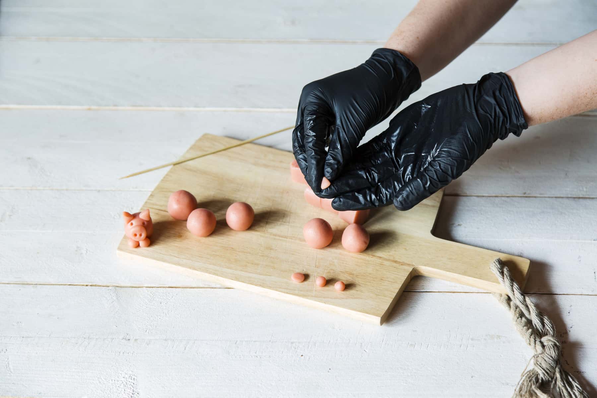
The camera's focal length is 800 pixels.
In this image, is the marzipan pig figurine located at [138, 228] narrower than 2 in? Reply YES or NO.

YES

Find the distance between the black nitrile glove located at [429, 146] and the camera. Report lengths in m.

0.747

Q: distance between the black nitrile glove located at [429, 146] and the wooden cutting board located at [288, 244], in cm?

16.0

